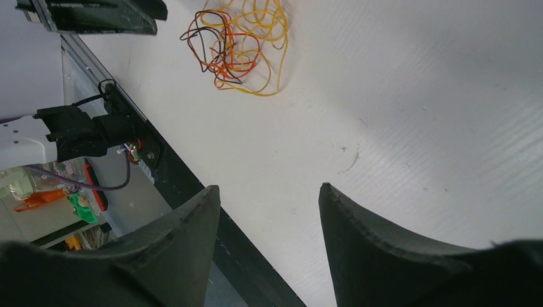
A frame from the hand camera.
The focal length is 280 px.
Find the depth of pixel (x=299, y=98).
A: 31.3 cm
B: 18.8 cm
C: 52.0 cm
Answer:
A
Find the distance between pixel (x=420, y=249) and the camera.
A: 6.3 cm
B: 12.6 cm
Answer:
A
Give the range difference of pixel (x=274, y=160) relative to pixel (x=486, y=83).
A: 48.4 cm
B: 15.3 cm
C: 22.5 cm
D: 33.0 cm
Answer:
B
the camera and pixel (x=274, y=26) less than 20 cm apart?
A: Yes
B: No
Answer:
B
How far away from the viewer does pixel (x=461, y=68) sit?
A: 21.7 cm
B: 10.2 cm
Answer:
A
What depth would a depth sensor at the camera report for pixel (x=234, y=230)?
A: 101.2 cm
B: 68.8 cm
C: 46.7 cm
Answer:
C
